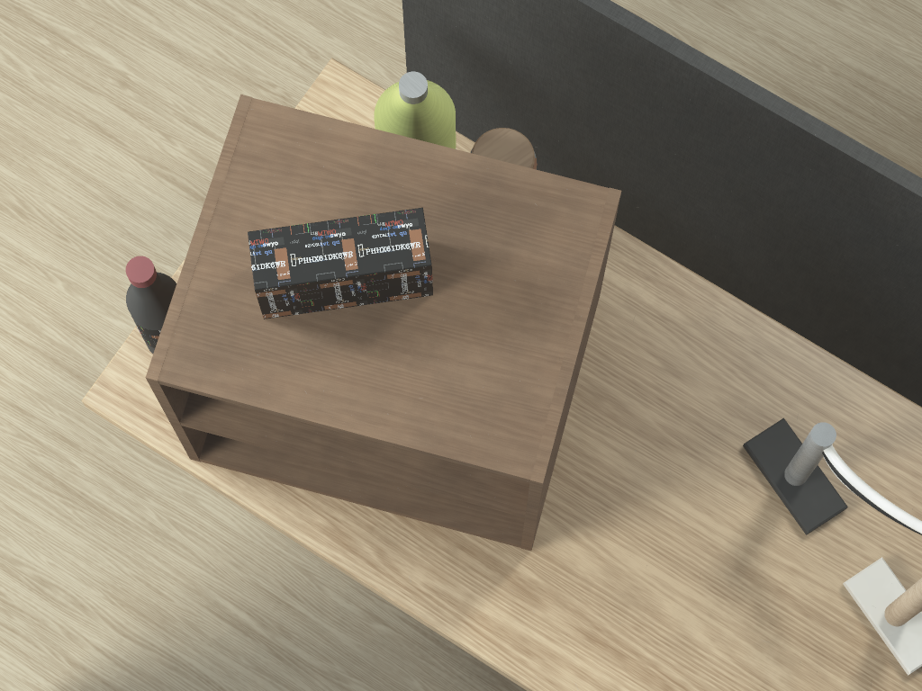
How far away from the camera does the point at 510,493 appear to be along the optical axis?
204.5 cm

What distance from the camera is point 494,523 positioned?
2.20 metres

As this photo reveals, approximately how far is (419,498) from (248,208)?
42.3 centimetres

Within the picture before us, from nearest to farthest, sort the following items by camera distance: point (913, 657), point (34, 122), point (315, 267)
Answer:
1. point (315, 267)
2. point (913, 657)
3. point (34, 122)

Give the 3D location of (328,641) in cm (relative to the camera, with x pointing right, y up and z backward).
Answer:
(-19.0, -42.4, -280.5)

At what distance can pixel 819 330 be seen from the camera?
2692 mm

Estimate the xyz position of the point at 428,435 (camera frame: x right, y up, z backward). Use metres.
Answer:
(-0.032, -0.088, -1.901)

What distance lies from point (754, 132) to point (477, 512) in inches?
21.66

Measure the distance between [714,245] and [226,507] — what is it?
810 millimetres

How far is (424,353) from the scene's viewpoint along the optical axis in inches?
75.81

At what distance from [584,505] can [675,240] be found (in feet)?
2.02

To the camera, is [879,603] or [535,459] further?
[879,603]

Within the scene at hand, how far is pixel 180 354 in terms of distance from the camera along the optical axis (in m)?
1.93

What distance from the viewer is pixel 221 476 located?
7.302ft

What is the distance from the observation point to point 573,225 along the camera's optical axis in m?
1.97

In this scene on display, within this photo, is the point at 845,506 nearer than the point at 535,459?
No

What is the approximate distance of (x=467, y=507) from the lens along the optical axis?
2202 mm
